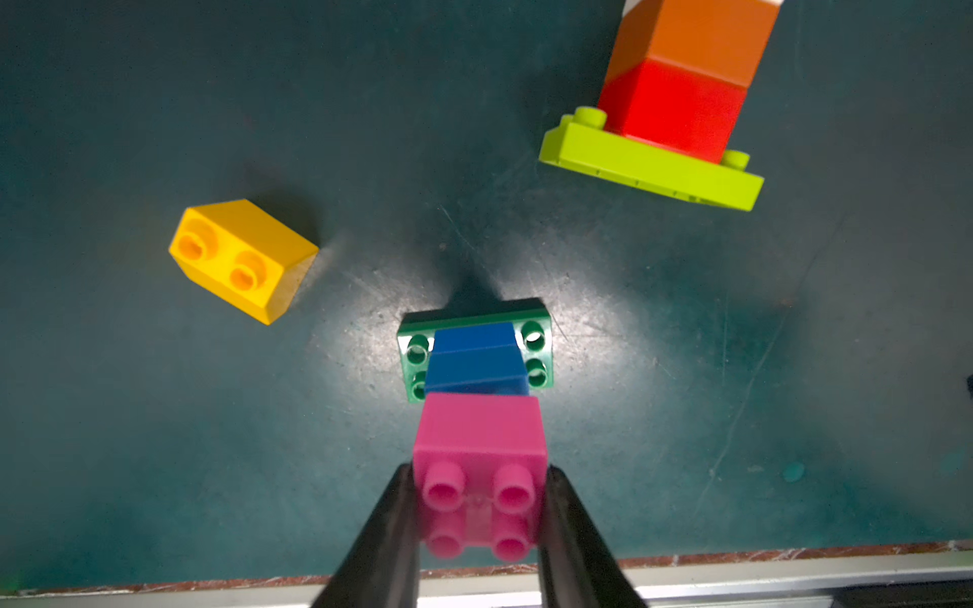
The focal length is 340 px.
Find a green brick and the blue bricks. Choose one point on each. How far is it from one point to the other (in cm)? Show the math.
Green brick: pixel (543, 338), depth ≈ 13.7 cm
Blue bricks: pixel (477, 363), depth ≈ 10.9 cm
Offset across the image ≈ 2.7 cm
Depth offset = 13.7 − 10.9 = 2.8 cm
Straight-line distance = √(offset across the image² + depth offset²) = √(2.7² + 2.8²) = 3.9 cm
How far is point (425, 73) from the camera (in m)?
0.117
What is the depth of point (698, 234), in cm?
13.6
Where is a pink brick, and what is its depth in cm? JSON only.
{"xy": [480, 437], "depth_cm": 8.2}
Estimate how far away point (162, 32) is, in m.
0.112
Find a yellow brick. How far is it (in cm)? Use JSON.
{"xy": [241, 257], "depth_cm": 10.8}
